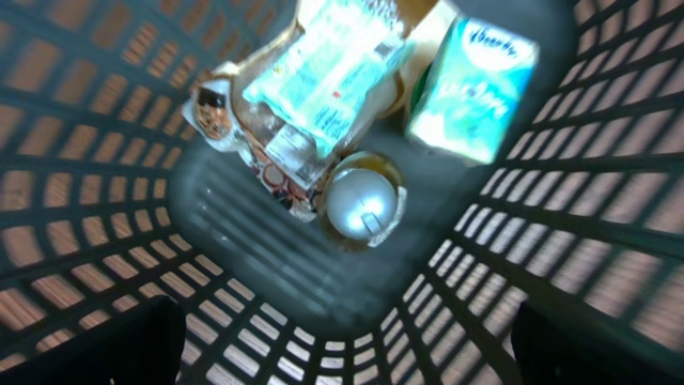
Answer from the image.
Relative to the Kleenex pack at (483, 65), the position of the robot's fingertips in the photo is lower.
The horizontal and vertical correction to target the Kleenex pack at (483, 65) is 3.1 inches right and 2.0 inches up.
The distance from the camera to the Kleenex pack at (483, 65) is 7.7 inches.
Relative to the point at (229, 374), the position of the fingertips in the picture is higher.
